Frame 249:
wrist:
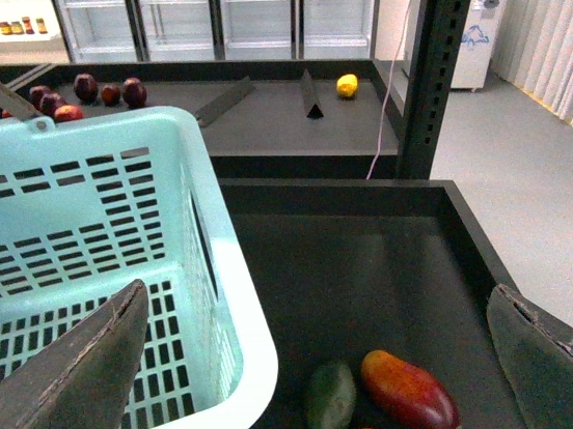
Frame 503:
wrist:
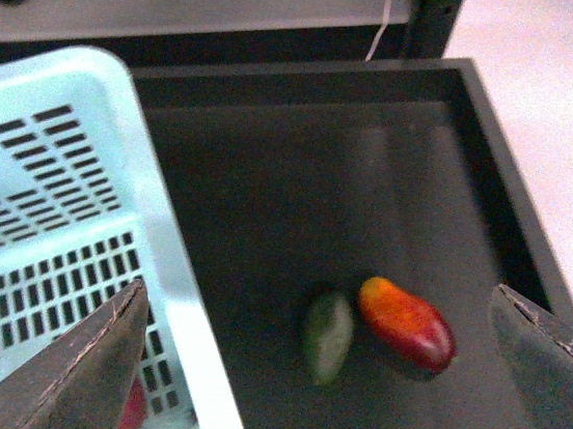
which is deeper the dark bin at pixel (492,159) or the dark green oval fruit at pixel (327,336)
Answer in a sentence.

Given the dark bin at pixel (492,159) and the dark green oval fruit at pixel (327,336), the farther one from the lens is the dark bin.

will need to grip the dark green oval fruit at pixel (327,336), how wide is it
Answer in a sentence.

A grasp on the dark green oval fruit at pixel (327,336) requires a jaw opening of about 5.6 cm.

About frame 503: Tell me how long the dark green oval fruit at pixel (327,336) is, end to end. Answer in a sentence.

Judging from the image, the dark green oval fruit at pixel (327,336) is about 9.7 cm long.

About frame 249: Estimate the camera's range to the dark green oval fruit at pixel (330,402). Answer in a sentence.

The distance between the lens and the dark green oval fruit at pixel (330,402) is 45.9 cm.

